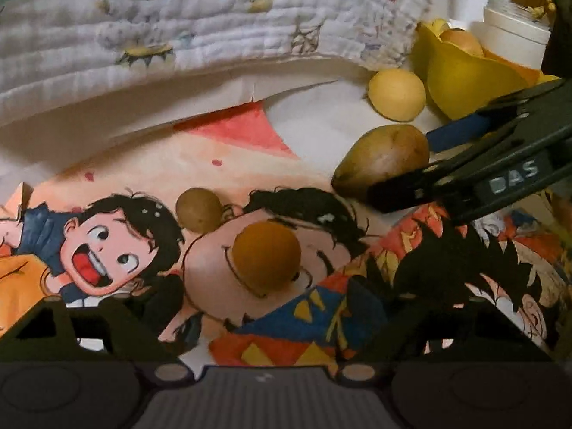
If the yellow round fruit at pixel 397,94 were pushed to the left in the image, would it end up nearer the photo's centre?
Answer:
yes
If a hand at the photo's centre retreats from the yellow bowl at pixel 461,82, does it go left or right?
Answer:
left
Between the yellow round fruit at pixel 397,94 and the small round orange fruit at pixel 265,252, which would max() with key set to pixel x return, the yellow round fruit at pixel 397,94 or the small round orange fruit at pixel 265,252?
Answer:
the yellow round fruit
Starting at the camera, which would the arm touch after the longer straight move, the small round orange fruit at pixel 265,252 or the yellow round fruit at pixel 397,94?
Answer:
the yellow round fruit
